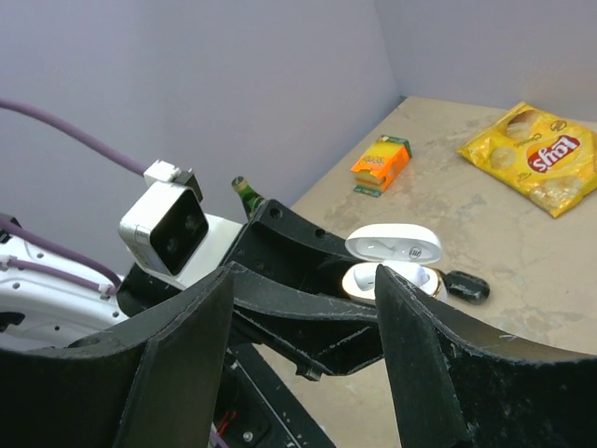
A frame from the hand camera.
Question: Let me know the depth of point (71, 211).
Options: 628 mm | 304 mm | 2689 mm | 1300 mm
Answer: 628 mm

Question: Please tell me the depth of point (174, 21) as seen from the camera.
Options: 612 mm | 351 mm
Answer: 612 mm

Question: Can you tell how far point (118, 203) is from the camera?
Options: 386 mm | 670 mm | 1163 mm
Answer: 670 mm

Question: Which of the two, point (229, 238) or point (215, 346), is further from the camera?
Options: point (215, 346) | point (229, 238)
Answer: point (229, 238)

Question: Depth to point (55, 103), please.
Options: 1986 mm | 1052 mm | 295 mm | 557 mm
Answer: 557 mm

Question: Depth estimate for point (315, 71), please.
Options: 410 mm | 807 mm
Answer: 807 mm

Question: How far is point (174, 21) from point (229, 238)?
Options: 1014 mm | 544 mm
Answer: 544 mm

